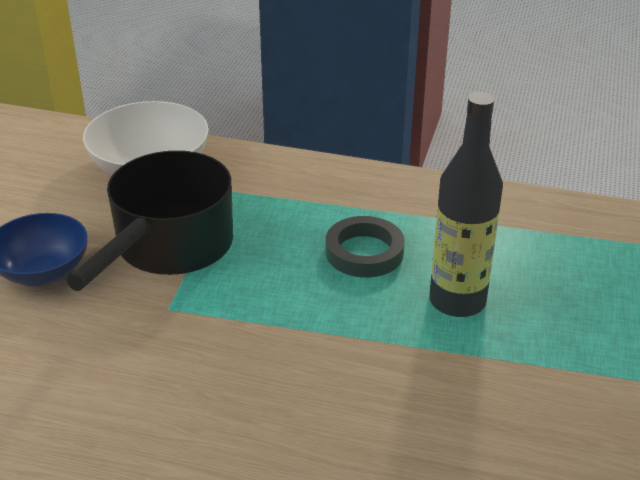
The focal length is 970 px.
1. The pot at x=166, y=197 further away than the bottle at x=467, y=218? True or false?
True.
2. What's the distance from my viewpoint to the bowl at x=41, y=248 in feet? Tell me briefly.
In this image, the depth of the bowl at x=41, y=248 is roughly 4.5 ft.
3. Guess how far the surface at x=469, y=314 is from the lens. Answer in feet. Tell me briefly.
The distance from the camera to the surface at x=469, y=314 is 4.1 ft.
